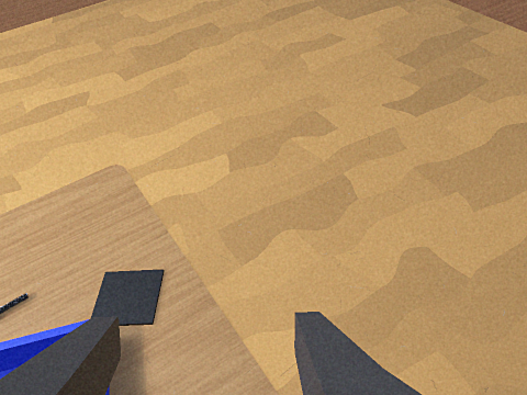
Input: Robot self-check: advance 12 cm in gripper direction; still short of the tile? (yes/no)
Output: Yes.
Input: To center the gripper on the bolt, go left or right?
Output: Left.
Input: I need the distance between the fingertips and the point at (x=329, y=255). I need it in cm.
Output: 32.2 cm.
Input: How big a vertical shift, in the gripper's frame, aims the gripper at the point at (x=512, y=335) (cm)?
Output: Down 10.7 cm.
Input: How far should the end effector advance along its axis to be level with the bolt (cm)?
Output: 29.6 cm.
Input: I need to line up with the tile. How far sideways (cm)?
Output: Left 9.1 cm.
